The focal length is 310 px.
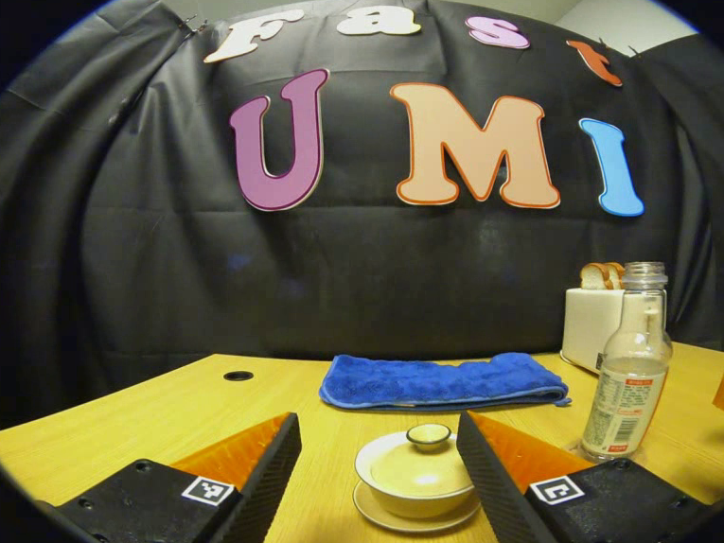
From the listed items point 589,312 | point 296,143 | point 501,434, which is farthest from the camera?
point 296,143

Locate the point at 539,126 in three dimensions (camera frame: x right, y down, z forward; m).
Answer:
(0.372, -0.364, 0.498)

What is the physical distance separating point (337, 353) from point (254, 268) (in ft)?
0.842

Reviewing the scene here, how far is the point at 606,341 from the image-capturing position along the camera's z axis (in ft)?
1.101

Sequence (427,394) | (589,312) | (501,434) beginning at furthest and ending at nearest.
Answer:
(589,312) → (427,394) → (501,434)

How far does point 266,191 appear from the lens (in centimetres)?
54.9

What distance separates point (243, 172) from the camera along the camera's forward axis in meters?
0.570

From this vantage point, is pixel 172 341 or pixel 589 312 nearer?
pixel 589 312

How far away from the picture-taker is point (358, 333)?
0.573 meters

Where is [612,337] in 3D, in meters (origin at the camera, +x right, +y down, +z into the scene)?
(0.190, 0.054, 0.166)

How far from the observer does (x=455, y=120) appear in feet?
1.664

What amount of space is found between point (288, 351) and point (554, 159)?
2.368 feet

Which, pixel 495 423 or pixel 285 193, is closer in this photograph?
pixel 495 423

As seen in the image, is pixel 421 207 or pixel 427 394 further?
pixel 421 207

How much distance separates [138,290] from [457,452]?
65.7 cm

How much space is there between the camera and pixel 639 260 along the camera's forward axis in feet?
1.514

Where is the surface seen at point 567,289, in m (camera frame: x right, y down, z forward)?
(0.410, 0.036, 0.505)

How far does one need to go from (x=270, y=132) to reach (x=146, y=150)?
12.48 inches

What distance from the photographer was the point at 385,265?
550mm

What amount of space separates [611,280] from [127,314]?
3.010 ft

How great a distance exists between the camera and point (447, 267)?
53.6 centimetres

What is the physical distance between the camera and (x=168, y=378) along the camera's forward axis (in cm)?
41.8

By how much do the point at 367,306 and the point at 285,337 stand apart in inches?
7.35
